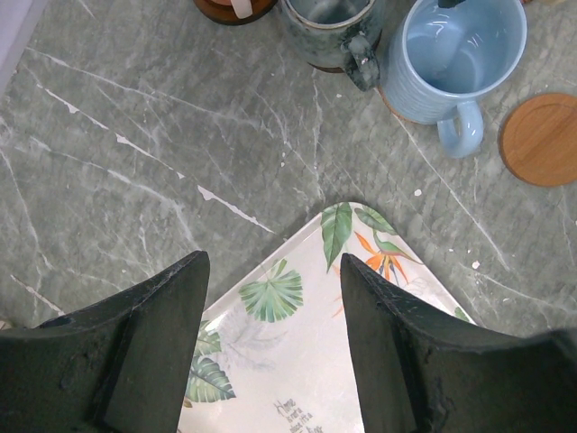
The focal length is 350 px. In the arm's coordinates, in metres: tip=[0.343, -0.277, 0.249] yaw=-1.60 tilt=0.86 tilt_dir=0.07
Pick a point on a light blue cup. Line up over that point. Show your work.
Light blue cup: at (449, 56)
Spot straight below the gripper: (318, 233)
Error right in the image ≈ 0.125 m
Error up in the image ≈ 0.169 m
Image right, in the arm's axes = (cos(yaw), sin(yaw)) = (cos(-1.60), sin(-1.60)) = (-0.029, -1.000)
Image up, in the arm's axes = (-sin(yaw), cos(yaw)) = (1.000, -0.029)
Move = error right × image right + error up × image up = 0.125 × (-0.029, -1.000) + 0.169 × (1.000, -0.029) = (0.165, -0.130) m
Target = tip + move = (0.343, -0.277) + (0.165, -0.130) = (0.508, -0.407) m
Distance to move = √(0.165² + (-0.130)²) = 0.210 m
Lined up already (within 0.02 m)? 0.210 ≥ 0.02, so no
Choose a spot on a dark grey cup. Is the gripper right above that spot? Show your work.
Dark grey cup: at (334, 33)
Spot straight below the gripper: (318, 233)
Error right in the image ≈ 0.018 m
Error up in the image ≈ 0.168 m
Image right, in the arm's axes = (cos(yaw), sin(yaw)) = (cos(-1.60), sin(-1.60)) = (-0.029, -1.000)
Image up, in the arm's axes = (-sin(yaw), cos(yaw)) = (1.000, -0.029)
Move = error right × image right + error up × image up = 0.018 × (-0.029, -1.000) + 0.168 × (1.000, -0.029) = (0.167, -0.023) m
Target = tip + move = (0.343, -0.277) + (0.167, -0.023) = (0.510, -0.300) m
Distance to move = √(0.167² + (-0.023)²) = 0.169 m
Lined up (within 0.02 m)? 0.169 ≥ 0.02, so no
